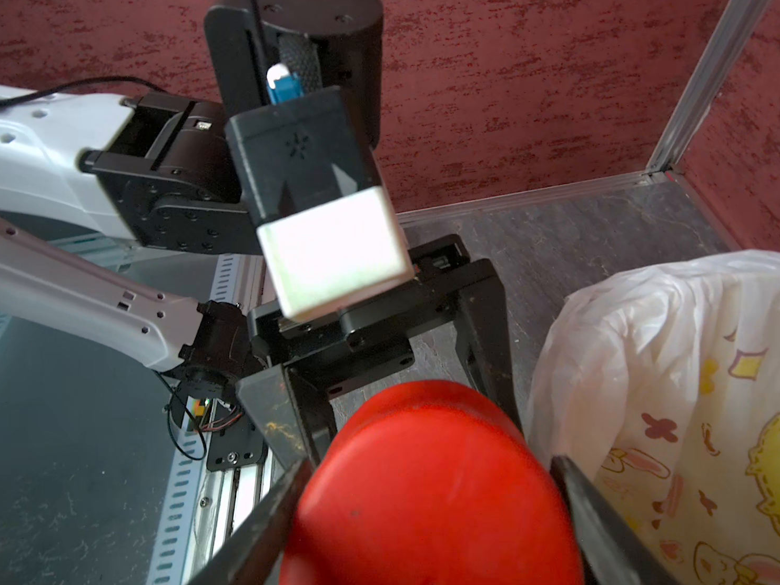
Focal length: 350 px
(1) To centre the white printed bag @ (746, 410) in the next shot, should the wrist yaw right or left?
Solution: Right.
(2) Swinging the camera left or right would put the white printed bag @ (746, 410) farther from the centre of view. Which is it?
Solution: Left.
